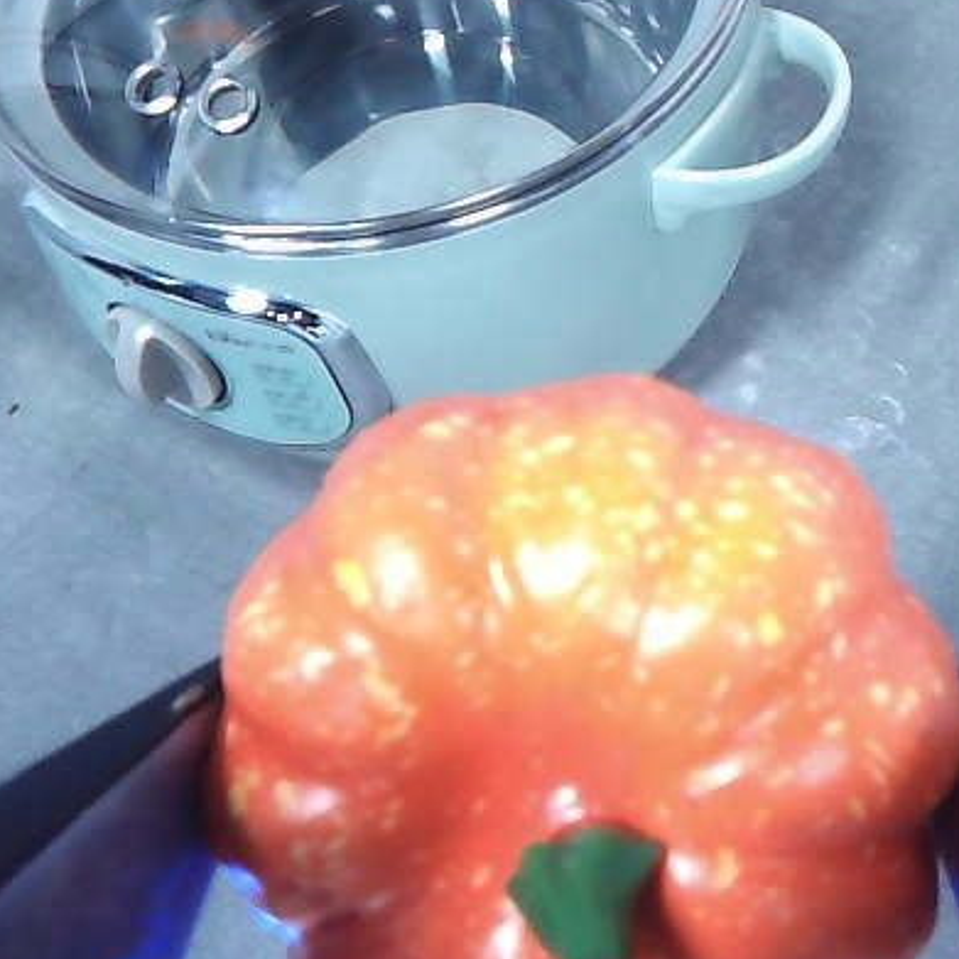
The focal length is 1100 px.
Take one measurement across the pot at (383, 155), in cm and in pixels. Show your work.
Real size ≈ 21.6 cm
Edge pixels: (25, 168), (815, 168)
Size in pixels = 815 - 25 = 790 px
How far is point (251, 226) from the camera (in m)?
0.283
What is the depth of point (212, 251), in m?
0.286
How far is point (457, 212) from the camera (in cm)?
28.1
